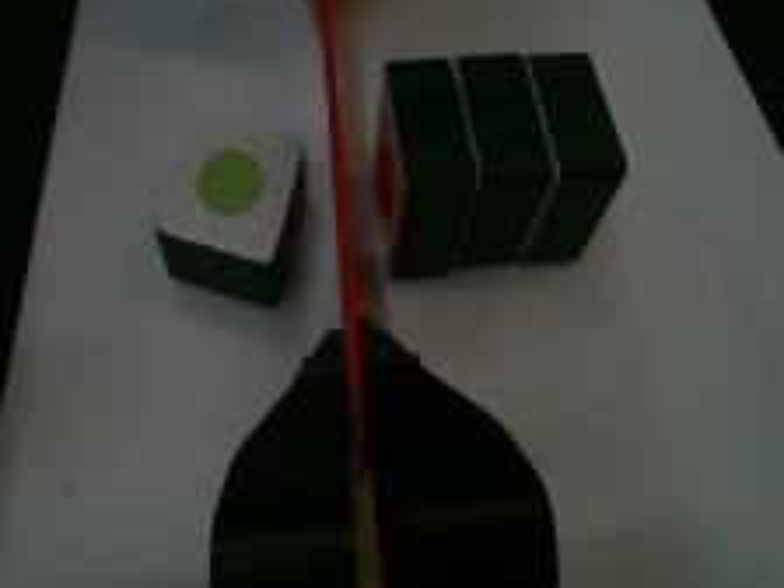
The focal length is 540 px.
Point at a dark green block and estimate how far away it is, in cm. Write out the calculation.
Pixel: (502, 106)
Endpoints: (479, 160), (552, 159)
Apparent size = sqrt((552 - 479)**2 + (160 - 159)**2) = 73 px
Physical size ~ 2.1 cm
Depth = focal length * physical size / apparent size = 540 * 2.1 / 73 = 15.5 cm
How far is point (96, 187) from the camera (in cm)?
18.9
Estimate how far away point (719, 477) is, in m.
0.152
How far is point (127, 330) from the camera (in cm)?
16.7
